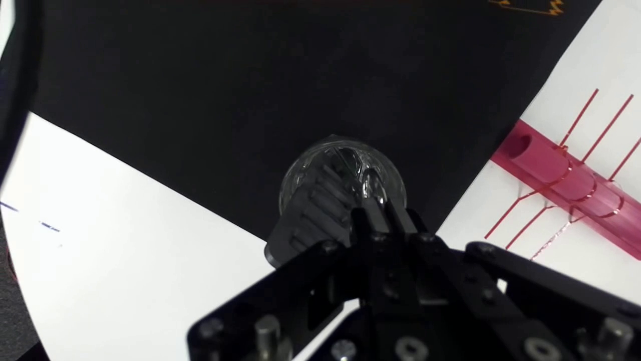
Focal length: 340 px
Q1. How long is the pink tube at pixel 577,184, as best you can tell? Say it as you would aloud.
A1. one hundred eleven millimetres

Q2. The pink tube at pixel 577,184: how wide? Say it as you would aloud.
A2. twenty-eight millimetres

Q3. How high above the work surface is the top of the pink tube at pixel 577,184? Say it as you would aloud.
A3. twenty-six millimetres

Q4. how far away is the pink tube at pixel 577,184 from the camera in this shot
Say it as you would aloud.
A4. three hundred six millimetres

